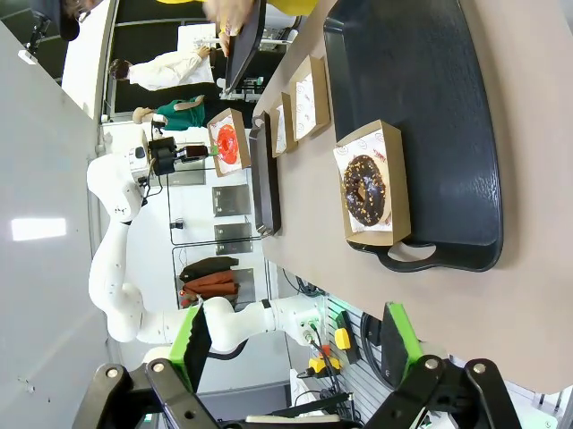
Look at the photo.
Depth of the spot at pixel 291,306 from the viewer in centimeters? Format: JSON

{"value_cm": 109}

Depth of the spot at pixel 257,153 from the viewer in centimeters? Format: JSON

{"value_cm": 119}

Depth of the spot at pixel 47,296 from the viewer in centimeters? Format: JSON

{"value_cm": 234}

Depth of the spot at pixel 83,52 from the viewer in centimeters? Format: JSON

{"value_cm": 345}

